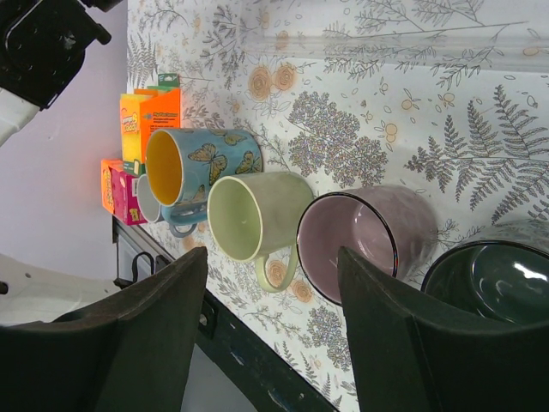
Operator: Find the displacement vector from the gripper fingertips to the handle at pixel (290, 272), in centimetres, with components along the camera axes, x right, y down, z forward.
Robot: (1.8, 4.7, 20.9)
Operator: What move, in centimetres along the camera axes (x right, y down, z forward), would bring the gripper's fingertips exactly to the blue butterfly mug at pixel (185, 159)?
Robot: (-8.9, -7.0, 19.2)
